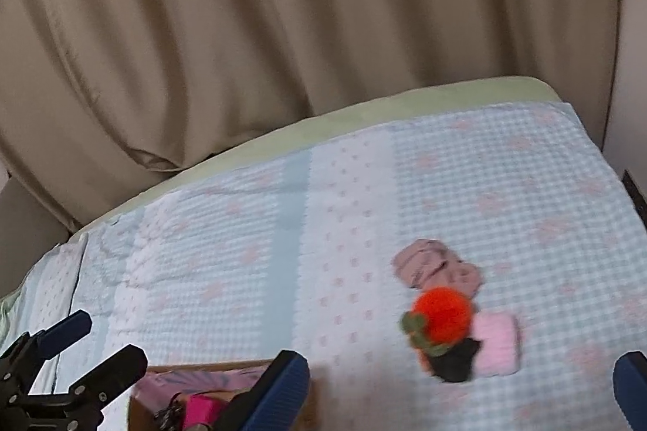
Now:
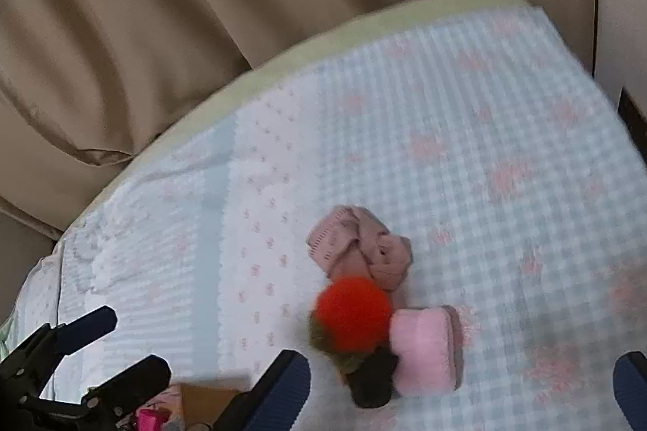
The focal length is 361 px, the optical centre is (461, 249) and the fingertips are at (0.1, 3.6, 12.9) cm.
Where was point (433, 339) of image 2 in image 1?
[502, 334]
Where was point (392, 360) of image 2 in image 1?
[473, 347]
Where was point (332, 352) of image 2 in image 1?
[423, 343]
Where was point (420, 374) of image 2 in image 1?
[495, 357]
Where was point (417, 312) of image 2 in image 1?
[490, 315]
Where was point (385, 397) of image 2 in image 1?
[464, 376]
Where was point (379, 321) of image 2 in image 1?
[466, 318]
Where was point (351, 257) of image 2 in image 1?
[438, 275]
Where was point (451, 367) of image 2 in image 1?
[516, 354]
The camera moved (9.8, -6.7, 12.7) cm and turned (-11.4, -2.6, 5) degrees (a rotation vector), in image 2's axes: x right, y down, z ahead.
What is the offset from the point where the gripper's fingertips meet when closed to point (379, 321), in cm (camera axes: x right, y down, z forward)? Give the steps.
Match in image 1: (466, 318)
Lens distortion: small
Corrected for the turn = (466, 318) rotated by (11.4, 2.6, -5) degrees = (485, 244)
Shift in x = 485 - 379 = 106 px
Pixels from centre = 485 - 461 = 24 px
Depth = (focal length * move right - pixels from centre * move ahead) / shift = (361 * 9.8 - 24 * 12.7) / 106 = (3537.8 - 304.8) / 106 = 3233 / 106 = 30.5 cm
Right of the camera: about -7.2 cm
Down from the camera: about 6.2 cm
From the fingertips = (right, down, depth) - fingertips = (-7.2, 6.2, 30.5) - (0.1, 3.6, 12.9) = (-7.3, 2.6, 17.6) cm
Between the fingers? no
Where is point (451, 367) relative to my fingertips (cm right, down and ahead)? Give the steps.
Match in image 1: (516, 354)
Lens distortion: small
Corrected for the turn = (516, 354) rotated by (11.4, 2.6, -5) degrees = (536, 274)
Shift in y = 274 - 367 = -93 px
Pixels from centre = 274 - 249 = 25 px
Depth = (focal length * move down - pixels from centre * move ahead) / shift = (361 * (-6.7) - 25 * 12.7) / (-93) = (-2418.7 - 317.5) / (-93) = -2736.2 / (-93) = 29.4 cm
Right of the camera: about -0.8 cm
Down from the camera: about 10.0 cm
From the fingertips = (right, down, depth) - fingertips = (-0.8, 10.0, 29.4) - (0.1, 3.6, 12.9) = (-0.9, 6.4, 16.5) cm
Between the fingers? no
